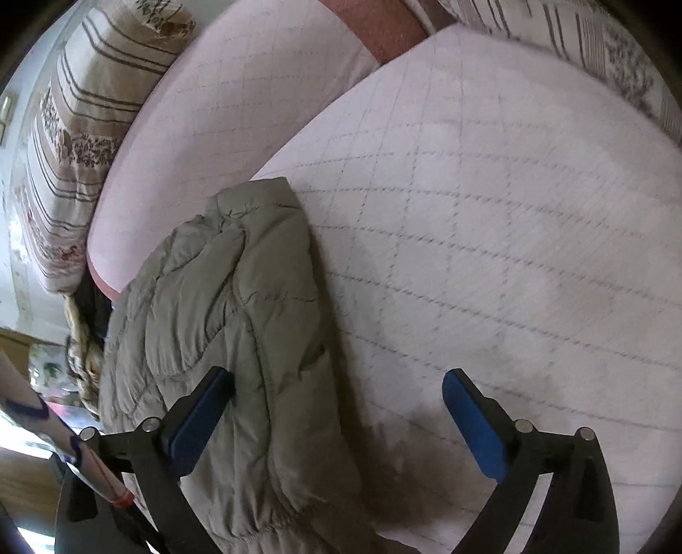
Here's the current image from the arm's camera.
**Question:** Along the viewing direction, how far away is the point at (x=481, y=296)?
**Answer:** 0.119 meters

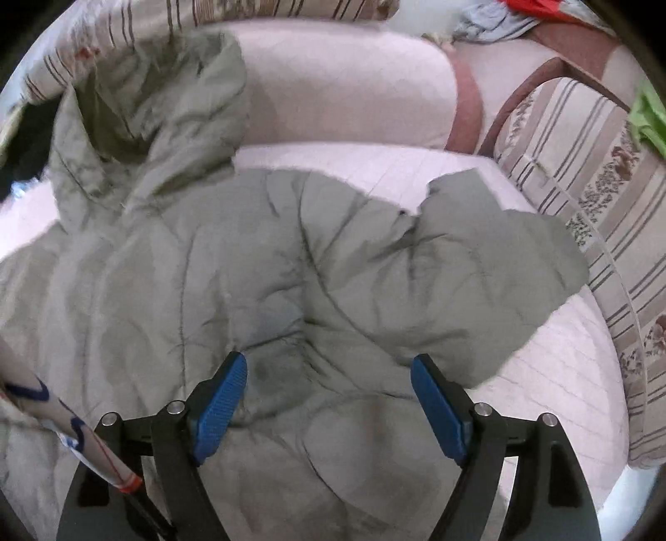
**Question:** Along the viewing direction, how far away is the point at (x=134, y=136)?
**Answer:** 0.216 meters

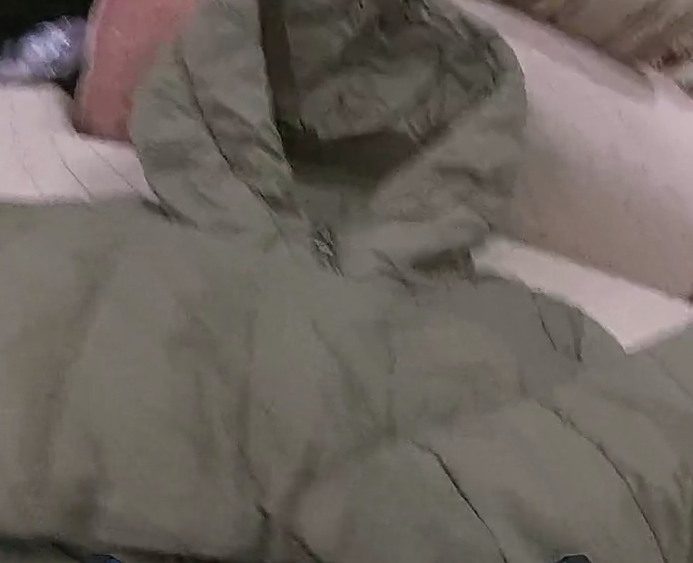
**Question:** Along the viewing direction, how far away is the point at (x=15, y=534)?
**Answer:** 0.144 meters

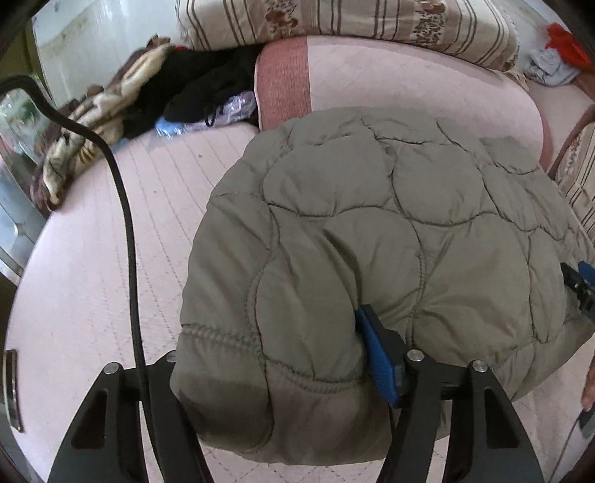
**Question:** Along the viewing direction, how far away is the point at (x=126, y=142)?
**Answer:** 0.419 meters

